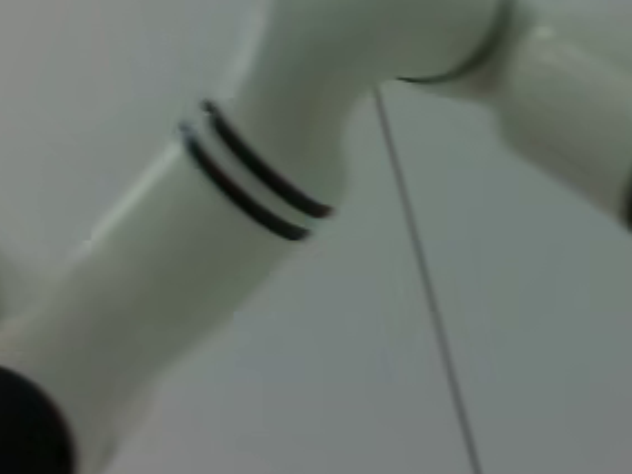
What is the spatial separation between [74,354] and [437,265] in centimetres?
36.3

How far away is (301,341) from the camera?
0.789m

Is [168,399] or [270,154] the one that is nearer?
[270,154]

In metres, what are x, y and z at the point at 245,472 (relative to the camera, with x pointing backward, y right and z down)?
(-0.778, -0.040, 0.135)

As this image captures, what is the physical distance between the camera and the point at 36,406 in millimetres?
466

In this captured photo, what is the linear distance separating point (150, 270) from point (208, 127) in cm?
5.4

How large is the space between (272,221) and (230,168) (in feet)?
0.079

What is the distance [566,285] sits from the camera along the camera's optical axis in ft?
2.639

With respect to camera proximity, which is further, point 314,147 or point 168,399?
point 168,399

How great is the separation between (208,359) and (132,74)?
0.174m

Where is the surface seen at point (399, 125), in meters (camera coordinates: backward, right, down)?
(-0.809, 0.050, -0.067)

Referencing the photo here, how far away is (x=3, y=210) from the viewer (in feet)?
2.579

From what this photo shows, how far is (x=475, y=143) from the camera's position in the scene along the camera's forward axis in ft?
2.660

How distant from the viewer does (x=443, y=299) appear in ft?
2.618

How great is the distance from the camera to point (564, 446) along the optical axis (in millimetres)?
793

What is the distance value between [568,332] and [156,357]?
37.8 centimetres

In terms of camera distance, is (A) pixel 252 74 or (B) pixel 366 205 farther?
(B) pixel 366 205

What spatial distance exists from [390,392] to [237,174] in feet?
1.155

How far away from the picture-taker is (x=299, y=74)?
0.444m

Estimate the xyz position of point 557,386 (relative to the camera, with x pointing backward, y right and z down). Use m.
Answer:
(-0.797, 0.144, 0.089)

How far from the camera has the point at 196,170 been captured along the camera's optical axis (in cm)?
46.7
